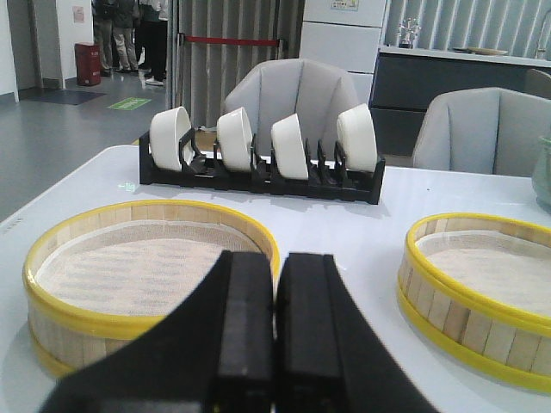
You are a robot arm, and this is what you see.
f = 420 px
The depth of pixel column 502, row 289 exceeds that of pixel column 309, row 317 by 0.35 metres.
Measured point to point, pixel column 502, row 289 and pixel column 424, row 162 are 0.58 metres apart.
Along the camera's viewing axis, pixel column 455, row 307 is 0.37 metres out.
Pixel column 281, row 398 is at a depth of 0.07 metres.
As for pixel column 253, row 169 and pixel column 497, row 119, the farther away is pixel column 497, row 119.
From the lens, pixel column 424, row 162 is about 0.98 metres away.
